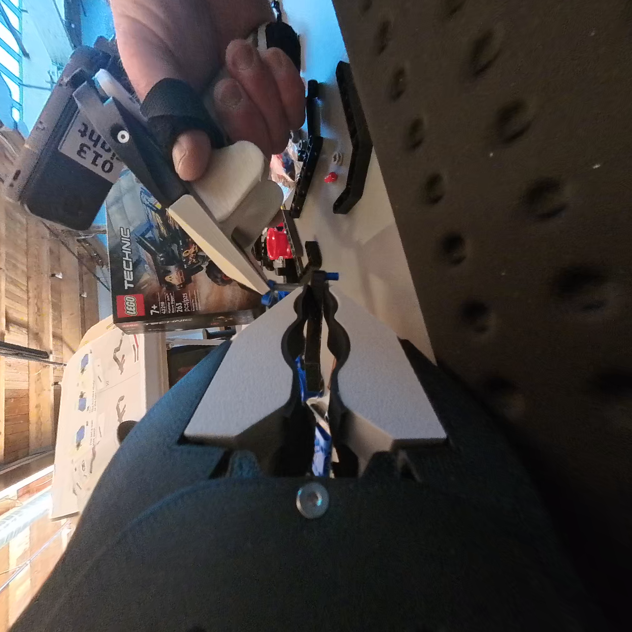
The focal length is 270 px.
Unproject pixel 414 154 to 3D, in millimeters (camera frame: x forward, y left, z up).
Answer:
(92, -34, 56)

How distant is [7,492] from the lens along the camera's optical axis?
2.746 m

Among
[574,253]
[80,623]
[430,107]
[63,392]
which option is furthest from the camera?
[63,392]

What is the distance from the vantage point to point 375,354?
8.9 cm

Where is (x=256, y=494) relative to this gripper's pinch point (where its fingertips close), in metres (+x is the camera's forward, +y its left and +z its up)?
(-0.102, 0.011, -0.049)

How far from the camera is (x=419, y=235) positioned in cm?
9.5

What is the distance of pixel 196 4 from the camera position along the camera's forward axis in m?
0.135

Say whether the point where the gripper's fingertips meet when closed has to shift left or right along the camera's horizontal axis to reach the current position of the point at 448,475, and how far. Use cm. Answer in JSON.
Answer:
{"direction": "right", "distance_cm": 2.8}

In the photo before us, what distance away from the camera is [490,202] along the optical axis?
0.071 m

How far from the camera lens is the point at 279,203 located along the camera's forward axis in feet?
0.582

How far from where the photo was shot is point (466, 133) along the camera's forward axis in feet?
0.245

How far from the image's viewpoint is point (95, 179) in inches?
7.48

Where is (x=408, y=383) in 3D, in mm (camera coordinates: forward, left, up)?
(78, -27, -20)

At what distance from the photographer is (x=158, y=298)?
1.162 feet

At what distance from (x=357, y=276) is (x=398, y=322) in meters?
0.044

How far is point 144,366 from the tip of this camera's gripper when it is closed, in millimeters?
377

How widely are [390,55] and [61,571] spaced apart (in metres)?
0.163

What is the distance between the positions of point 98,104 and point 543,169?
18.5 cm

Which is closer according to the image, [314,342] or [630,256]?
[630,256]

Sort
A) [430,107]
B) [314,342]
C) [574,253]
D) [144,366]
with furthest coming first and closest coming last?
[144,366], [314,342], [430,107], [574,253]

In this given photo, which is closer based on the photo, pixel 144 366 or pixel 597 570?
pixel 597 570

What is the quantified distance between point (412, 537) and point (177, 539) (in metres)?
0.039

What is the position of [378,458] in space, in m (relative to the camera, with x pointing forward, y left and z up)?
(0.058, -0.014, -0.031)

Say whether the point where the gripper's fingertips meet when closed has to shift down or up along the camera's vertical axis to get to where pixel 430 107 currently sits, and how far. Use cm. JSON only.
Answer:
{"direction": "up", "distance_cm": 5.1}

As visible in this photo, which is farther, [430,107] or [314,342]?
[314,342]

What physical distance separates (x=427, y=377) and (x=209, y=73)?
195 millimetres

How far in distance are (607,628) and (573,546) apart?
31 millimetres
